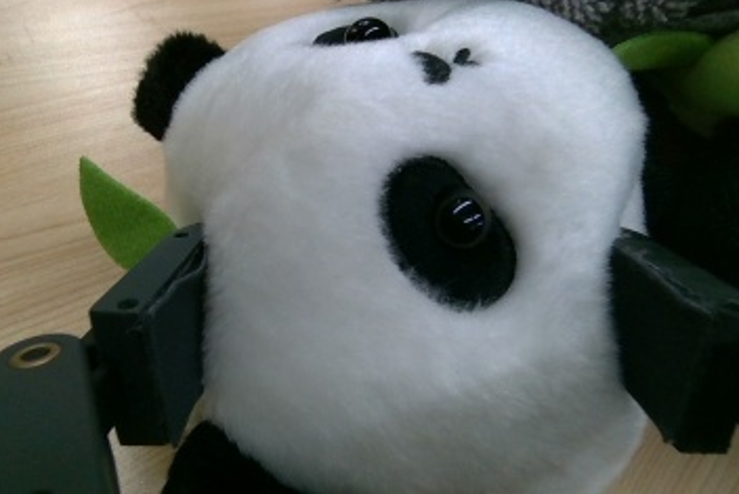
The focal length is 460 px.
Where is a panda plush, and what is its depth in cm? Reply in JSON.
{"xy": [404, 141], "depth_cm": 8.0}
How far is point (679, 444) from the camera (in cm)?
6.9
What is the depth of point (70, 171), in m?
0.165
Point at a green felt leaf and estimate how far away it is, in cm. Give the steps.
Location: (660, 49)
Edges: (618, 55), (710, 44)
Size in pixels = sqrt((710 - 618)**2 + (55 - 44)**2) = 93 px
Actual size ~ 2.0 cm
Distance = focal length * actual size / size in pixels = 460 * 2.0 / 93 = 9.9 cm
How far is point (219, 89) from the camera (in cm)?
9.5
